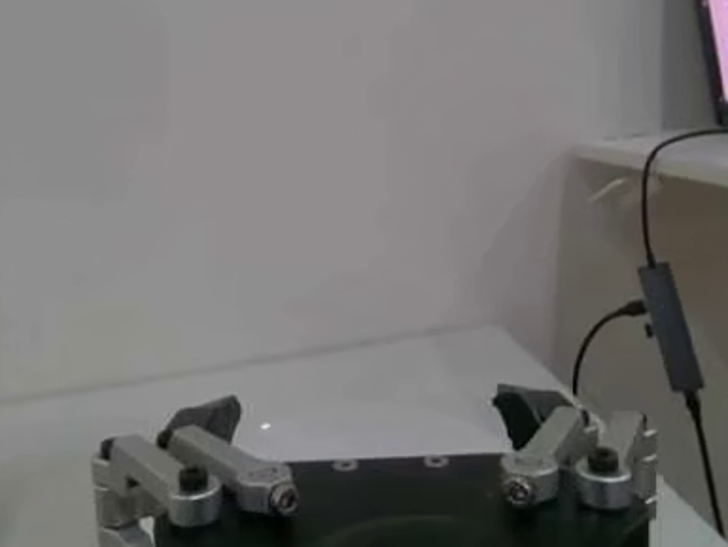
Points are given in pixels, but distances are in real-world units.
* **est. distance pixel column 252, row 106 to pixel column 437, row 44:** 22.3 centimetres
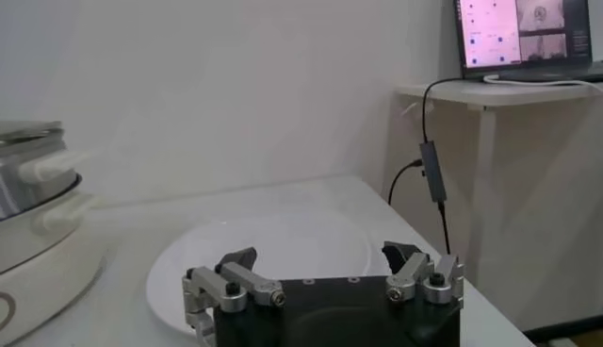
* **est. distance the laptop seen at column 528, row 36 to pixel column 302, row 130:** 57.4 centimetres
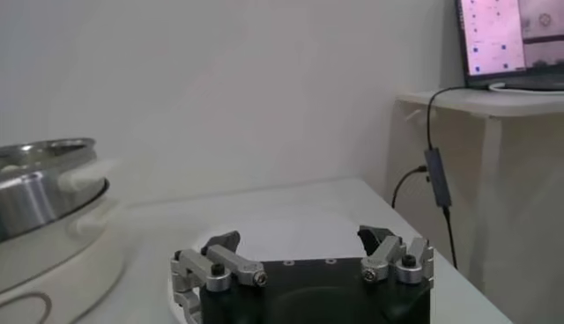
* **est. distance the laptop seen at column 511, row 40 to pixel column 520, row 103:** 36.9 centimetres
